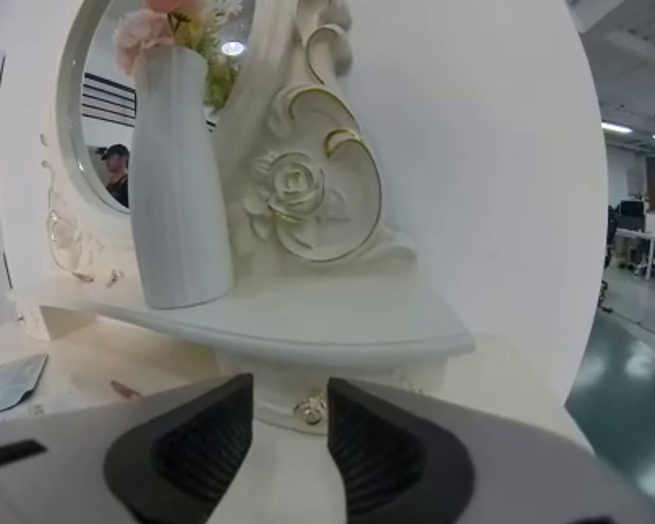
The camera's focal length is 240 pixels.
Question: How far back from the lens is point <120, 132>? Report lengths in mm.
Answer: Roughly 296 mm

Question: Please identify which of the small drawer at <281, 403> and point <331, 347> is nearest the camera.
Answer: Point <331, 347>

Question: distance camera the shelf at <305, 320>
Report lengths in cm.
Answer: Roughly 16.1 cm

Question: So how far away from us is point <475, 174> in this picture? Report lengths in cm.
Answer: Roughly 22.9 cm

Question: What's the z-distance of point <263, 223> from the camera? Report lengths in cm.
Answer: Roughly 26.0 cm

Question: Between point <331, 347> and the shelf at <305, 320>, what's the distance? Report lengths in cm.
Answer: Roughly 3.7 cm

